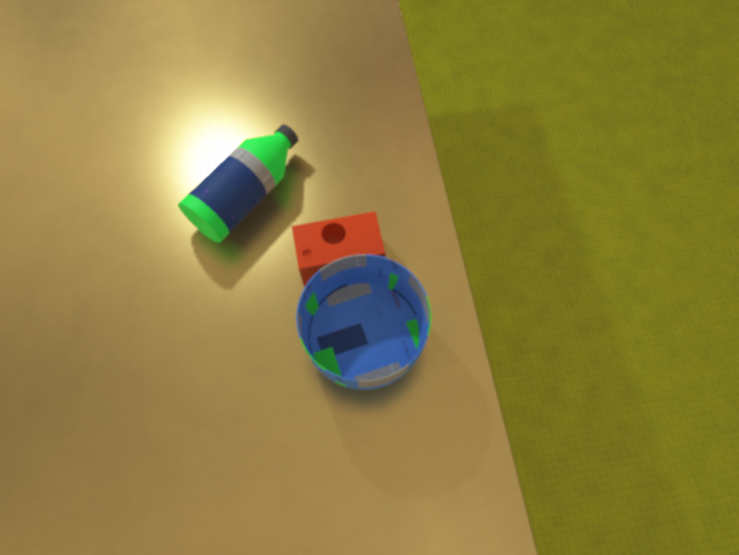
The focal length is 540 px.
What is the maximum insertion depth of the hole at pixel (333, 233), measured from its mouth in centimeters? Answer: 2.1 cm
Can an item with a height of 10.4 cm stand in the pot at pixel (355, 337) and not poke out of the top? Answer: no
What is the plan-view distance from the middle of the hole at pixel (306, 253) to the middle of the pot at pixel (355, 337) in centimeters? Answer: 10.6 cm
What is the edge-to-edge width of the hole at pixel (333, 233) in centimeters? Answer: 2.9 cm
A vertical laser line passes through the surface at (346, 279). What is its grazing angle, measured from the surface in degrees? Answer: 10 degrees
